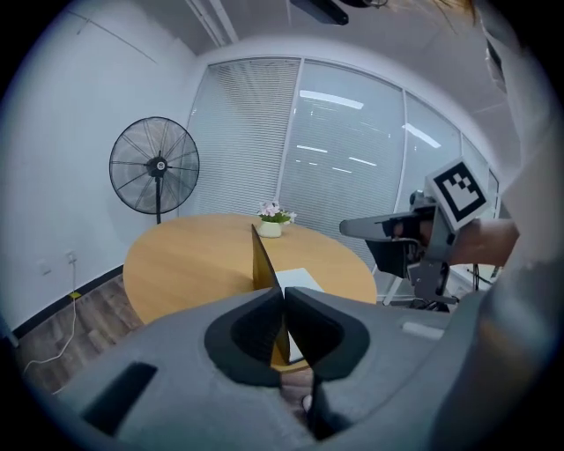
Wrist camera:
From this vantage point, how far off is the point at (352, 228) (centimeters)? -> 17.3 centimeters
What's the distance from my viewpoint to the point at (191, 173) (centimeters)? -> 101.0 centimeters
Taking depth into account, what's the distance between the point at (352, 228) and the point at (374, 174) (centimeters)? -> 119.0 centimeters
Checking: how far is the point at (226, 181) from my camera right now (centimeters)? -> 115.2 centimeters
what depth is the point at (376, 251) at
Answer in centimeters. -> 17.4 centimeters
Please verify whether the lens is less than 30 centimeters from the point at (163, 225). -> no
